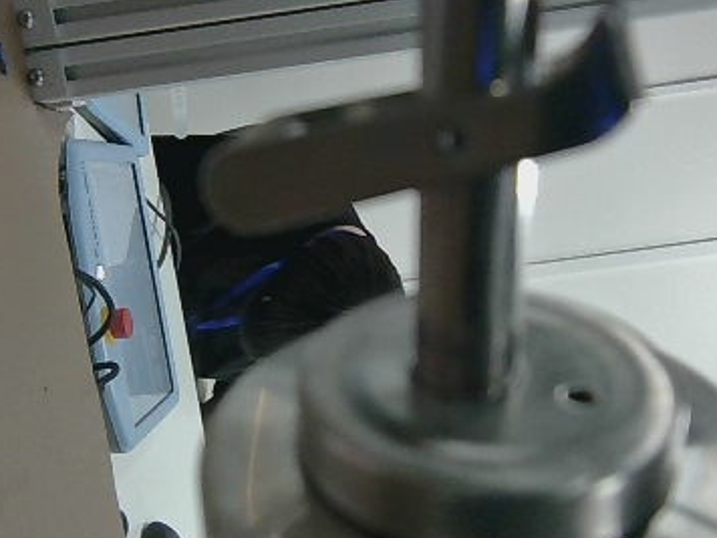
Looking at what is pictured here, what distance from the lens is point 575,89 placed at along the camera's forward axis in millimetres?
132

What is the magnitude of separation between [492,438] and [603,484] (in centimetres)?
1.7

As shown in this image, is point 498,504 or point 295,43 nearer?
point 498,504

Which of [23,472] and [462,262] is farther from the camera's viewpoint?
[23,472]

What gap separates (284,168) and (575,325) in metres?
0.058

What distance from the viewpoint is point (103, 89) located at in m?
0.540

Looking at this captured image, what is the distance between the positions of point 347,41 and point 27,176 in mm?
197

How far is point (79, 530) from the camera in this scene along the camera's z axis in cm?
53.7

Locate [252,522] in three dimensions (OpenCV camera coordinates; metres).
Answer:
(-0.016, 0.038, 0.140)

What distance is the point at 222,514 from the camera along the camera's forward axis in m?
0.143

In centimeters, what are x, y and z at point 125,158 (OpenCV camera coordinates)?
(-25.0, -11.9, 100.5)

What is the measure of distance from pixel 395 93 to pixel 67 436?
1.481 feet

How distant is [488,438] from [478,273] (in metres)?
0.024

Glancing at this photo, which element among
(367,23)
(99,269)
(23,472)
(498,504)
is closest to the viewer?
(498,504)

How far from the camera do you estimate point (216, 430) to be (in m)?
0.161

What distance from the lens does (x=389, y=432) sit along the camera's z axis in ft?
0.448

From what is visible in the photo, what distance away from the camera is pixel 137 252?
1.009 meters

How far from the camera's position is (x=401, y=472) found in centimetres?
12.9

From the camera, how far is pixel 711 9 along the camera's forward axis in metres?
0.536

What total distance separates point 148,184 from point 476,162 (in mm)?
1094

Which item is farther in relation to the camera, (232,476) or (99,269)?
(99,269)

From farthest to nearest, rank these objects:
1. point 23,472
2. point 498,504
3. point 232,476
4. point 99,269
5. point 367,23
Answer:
1. point 99,269
2. point 367,23
3. point 23,472
4. point 232,476
5. point 498,504

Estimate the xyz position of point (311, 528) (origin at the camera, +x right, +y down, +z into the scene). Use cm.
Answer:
(-0.7, 3.8, 13.6)
